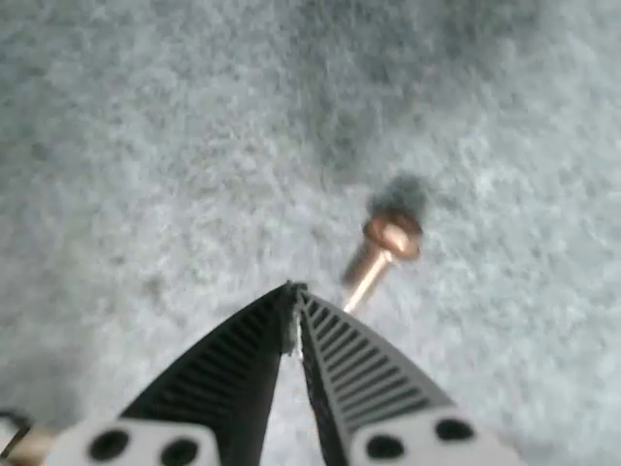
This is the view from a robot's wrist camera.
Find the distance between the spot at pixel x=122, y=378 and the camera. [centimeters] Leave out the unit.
18.4
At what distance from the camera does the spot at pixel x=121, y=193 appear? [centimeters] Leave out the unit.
14.4
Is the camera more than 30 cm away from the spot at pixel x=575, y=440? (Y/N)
N.
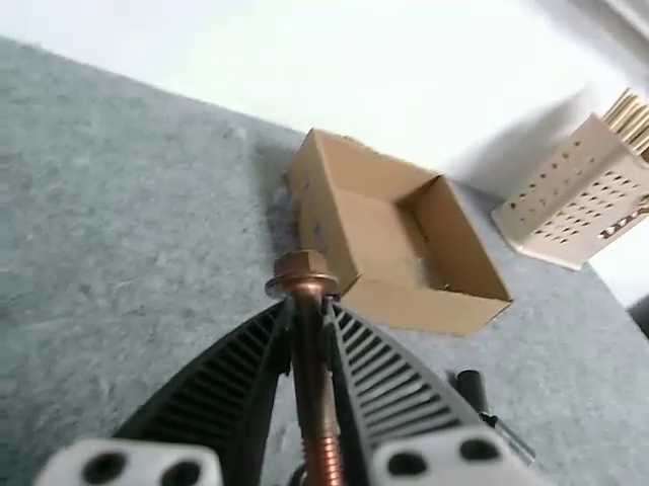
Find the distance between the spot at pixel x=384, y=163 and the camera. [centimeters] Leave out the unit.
42.4
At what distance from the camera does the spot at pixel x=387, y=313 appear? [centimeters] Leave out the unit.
32.3
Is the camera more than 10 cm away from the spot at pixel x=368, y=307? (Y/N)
Y.
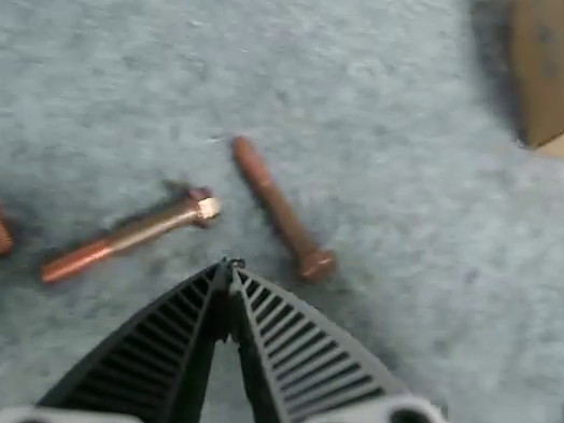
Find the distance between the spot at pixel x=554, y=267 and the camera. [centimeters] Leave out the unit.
25.7
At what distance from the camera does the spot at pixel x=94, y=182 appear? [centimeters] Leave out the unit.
20.4
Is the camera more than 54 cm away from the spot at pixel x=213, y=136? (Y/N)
N.
